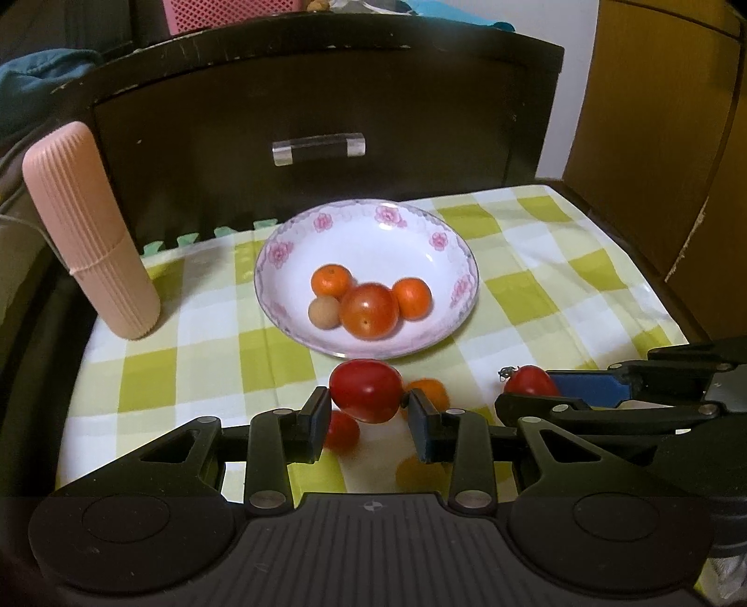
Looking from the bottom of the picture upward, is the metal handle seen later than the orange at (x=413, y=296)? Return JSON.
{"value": "yes"}
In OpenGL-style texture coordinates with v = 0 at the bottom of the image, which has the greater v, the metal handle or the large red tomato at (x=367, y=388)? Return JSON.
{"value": "the metal handle"}
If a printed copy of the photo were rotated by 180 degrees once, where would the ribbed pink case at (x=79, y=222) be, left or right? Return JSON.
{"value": "right"}
